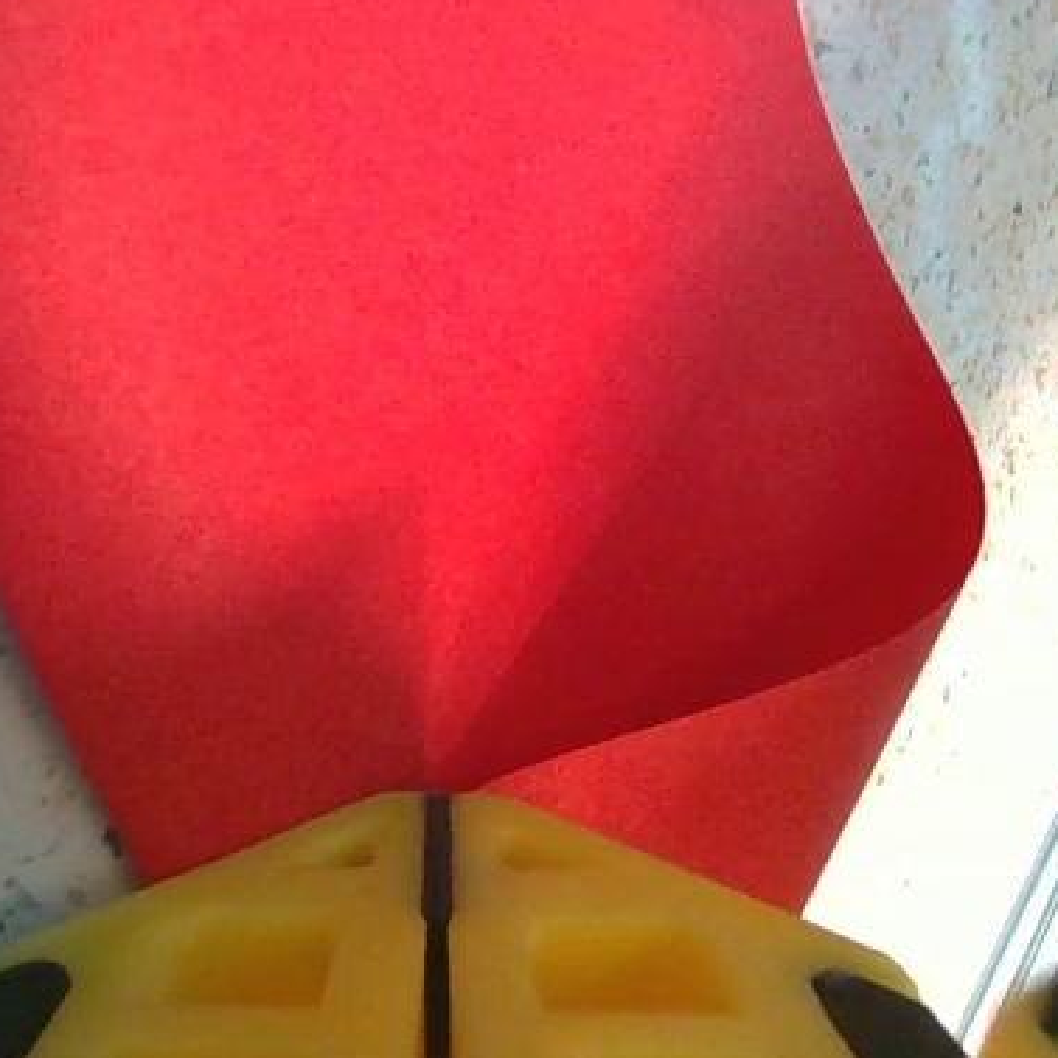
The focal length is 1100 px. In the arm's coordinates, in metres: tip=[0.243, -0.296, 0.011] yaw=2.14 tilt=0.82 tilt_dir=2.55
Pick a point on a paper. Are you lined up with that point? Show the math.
Paper: pixel (369, 282)
Where the gripper would land if lowered straight down: (420, 838)
Offset right in the image ≈ -0.006 m
Offset up in the image ≈ 0.048 m
Image right, in the arm's axes = (cos(yaw), sin(yaw)) = (cos(2.14), sin(2.14)) = (-0.539, 0.842)
Image up, in the arm's axes = (-sin(yaw), cos(yaw)) = (-0.842, -0.539)
Move = offset right × image right + offset up × image up = -0.006 × (-0.539, 0.842) + 0.048 × (-0.842, -0.539) = (-0.037, -0.031) m
New position = tip + move = (0.243, -0.296) + (-0.037, -0.031) = (0.206, -0.327) m
Length of the move = √((-0.037)² + (-0.031)²) = 0.048 m
Lined up (within 0.02 m)? 0.048 ≥ 0.02, so no
